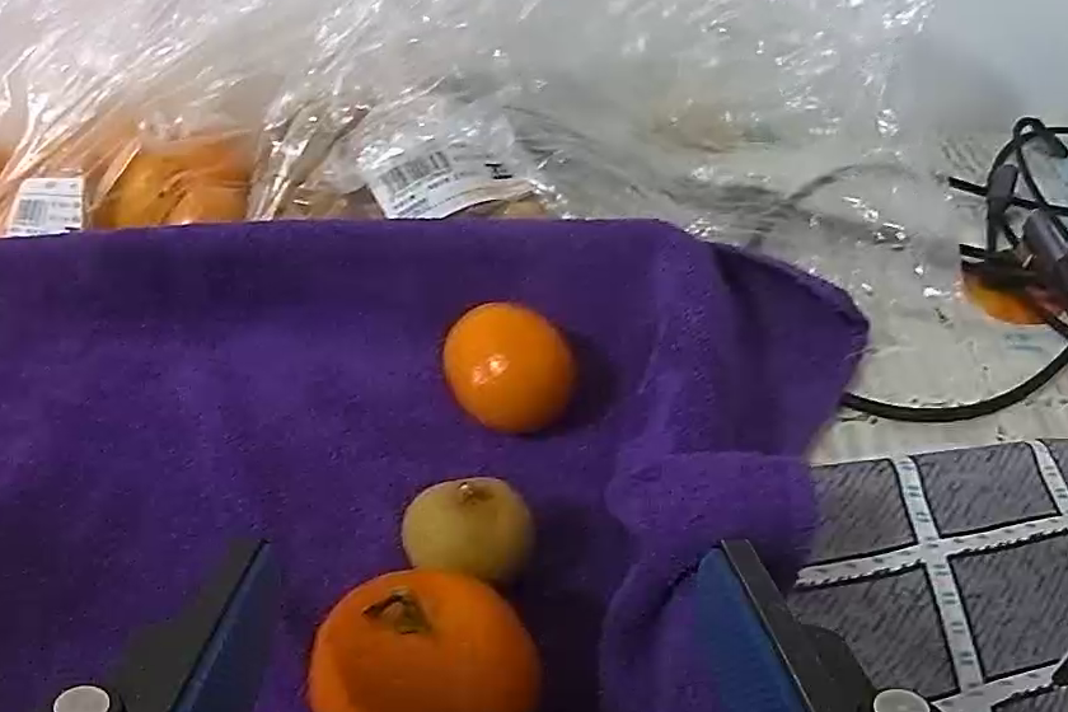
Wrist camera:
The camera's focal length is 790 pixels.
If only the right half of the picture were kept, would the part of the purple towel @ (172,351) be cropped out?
Yes
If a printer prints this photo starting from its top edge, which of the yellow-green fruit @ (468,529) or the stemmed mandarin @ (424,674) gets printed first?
The yellow-green fruit
